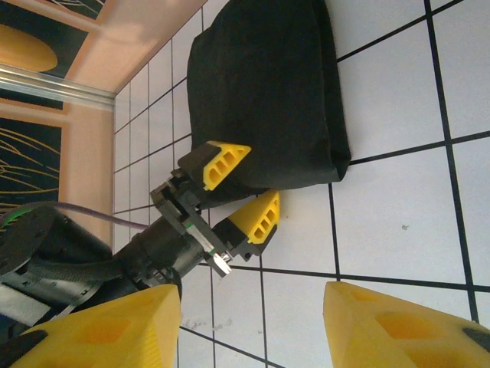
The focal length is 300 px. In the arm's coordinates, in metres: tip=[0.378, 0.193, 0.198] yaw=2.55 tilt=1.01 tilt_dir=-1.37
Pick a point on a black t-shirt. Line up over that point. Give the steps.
Black t-shirt: at (268, 91)
Where the gripper would land: (446, 262)
Offset right in the picture: about -0.117 m
Offset up in the picture: about 0.159 m
Picture right, in the arm's axes = (cos(yaw), sin(yaw)) = (cos(2.55), sin(2.55)) = (-0.830, 0.558)
Picture up, in the arm's axes = (-sin(yaw), cos(yaw)) = (-0.558, -0.830)
Move = offset right * picture right + offset up * picture up = -0.117 * (-0.830, 0.558) + 0.159 * (-0.558, -0.830) = (0.008, -0.197) m
Goal = tip + move = (0.378, 0.193) + (0.008, -0.197) = (0.386, -0.004) m
Distance to move = sqrt(0.008^2 + (-0.197)^2) = 0.197 m
Lined up already (within 0.02 m)? 0.197 >= 0.02, so no
